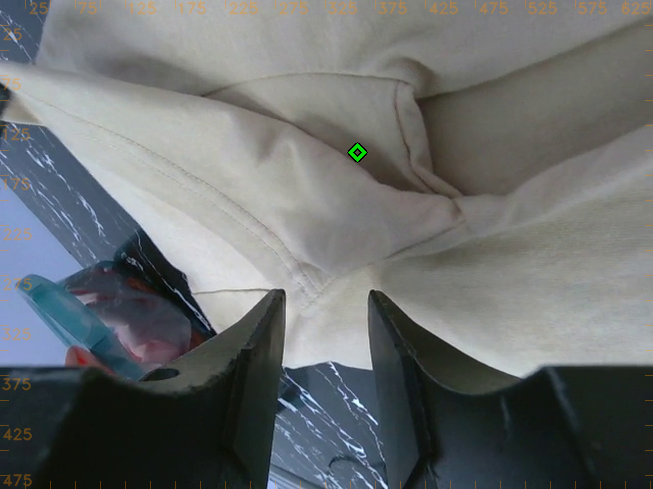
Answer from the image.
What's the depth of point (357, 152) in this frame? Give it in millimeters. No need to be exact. Depth: 136 millimeters.
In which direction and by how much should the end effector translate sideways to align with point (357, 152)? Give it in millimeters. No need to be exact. Should be 11 millimeters right.
